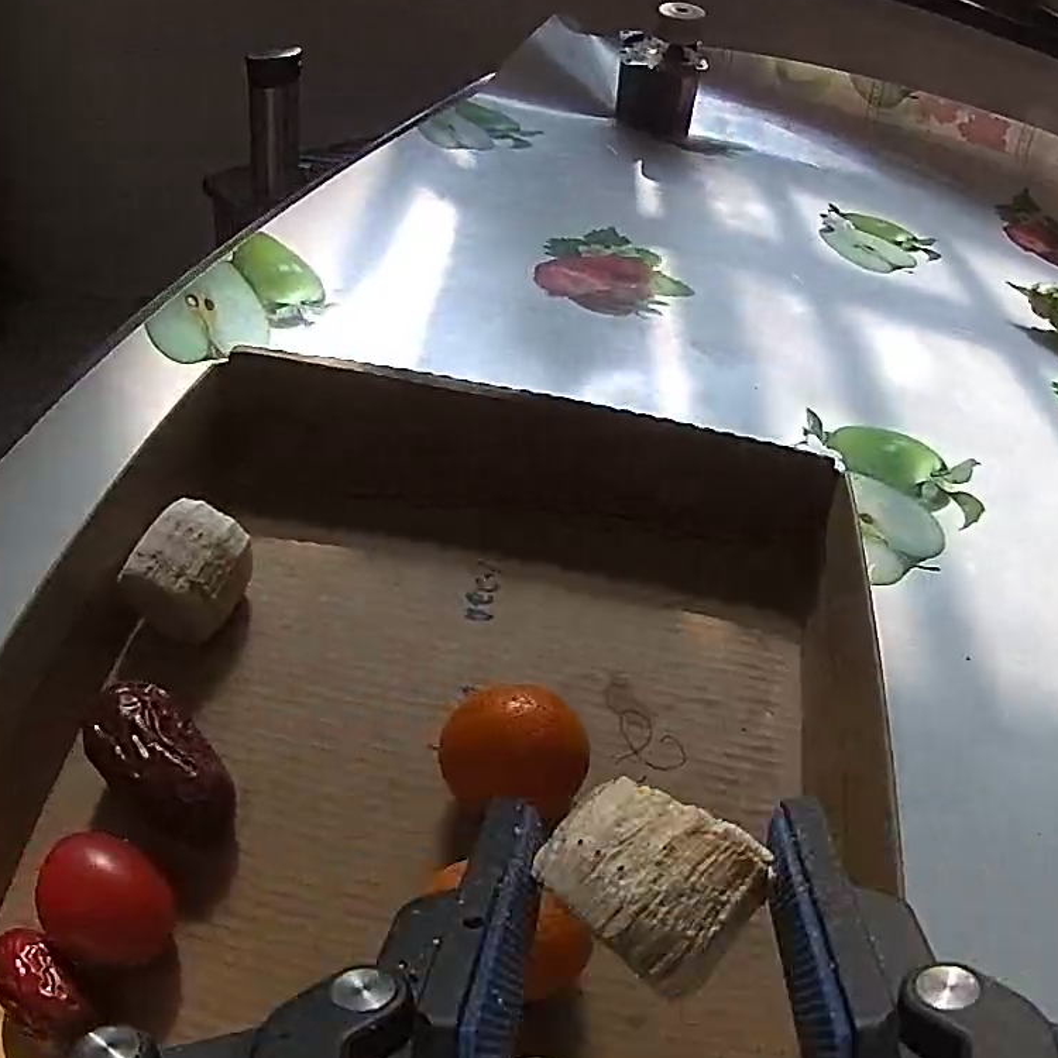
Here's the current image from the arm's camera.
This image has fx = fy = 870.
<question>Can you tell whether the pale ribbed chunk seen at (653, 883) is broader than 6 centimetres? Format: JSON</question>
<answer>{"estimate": false}</answer>
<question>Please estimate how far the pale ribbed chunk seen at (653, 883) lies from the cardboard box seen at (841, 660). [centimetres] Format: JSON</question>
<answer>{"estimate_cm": 13.5}</answer>
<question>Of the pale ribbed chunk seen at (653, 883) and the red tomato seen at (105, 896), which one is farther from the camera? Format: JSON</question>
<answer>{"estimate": "red tomato"}</answer>
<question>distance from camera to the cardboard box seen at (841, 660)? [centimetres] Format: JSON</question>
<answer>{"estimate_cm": 22.4}</answer>
